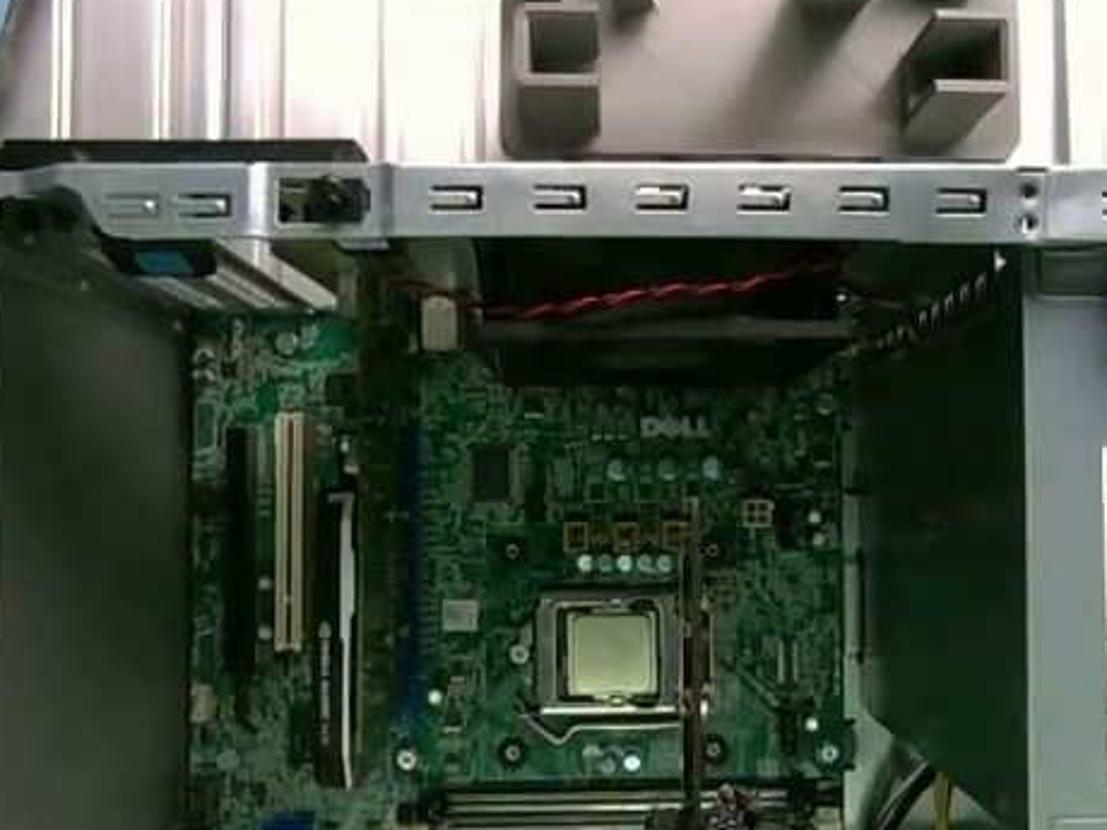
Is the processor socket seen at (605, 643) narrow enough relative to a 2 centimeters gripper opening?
no
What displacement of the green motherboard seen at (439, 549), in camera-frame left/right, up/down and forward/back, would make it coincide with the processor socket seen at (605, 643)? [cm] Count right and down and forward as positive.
6.2, 3.4, -0.5
